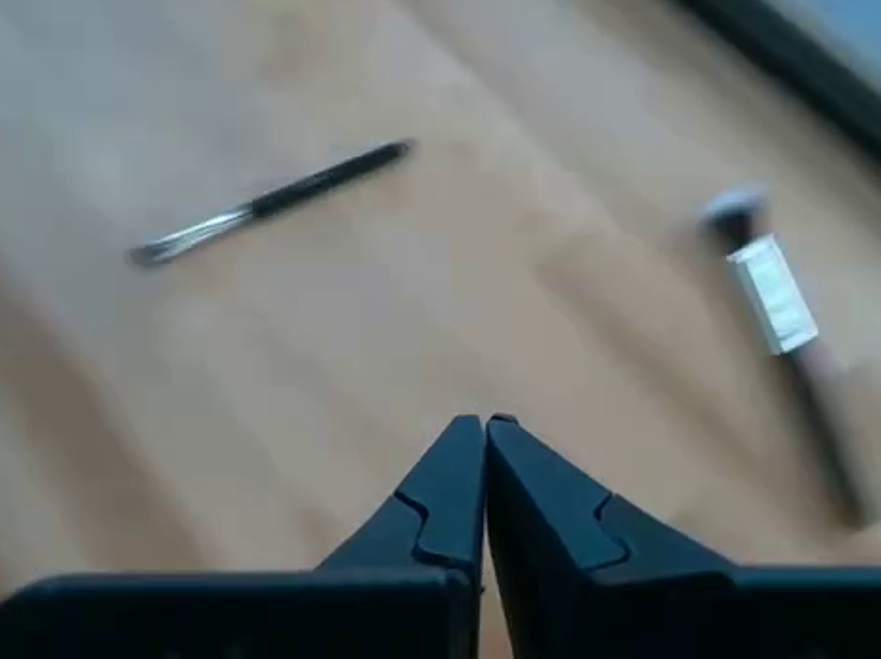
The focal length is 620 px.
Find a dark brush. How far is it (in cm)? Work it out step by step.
Pixel: (268, 199)
Opposite edges: (135, 261), (410, 146)
Apparent size = sqrt((410 - 135)**2 + (261 - 146)**2) = 298 px
Physical size ~ 13.6 cm
Distance = focal length * physical size / apparent size = 620 * 13.6 / 298 = 28.3 cm
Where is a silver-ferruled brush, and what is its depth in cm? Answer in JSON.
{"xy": [820, 426], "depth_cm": 24.0}
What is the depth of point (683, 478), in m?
0.239
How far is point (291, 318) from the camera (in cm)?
26.8
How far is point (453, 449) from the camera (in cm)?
8.9
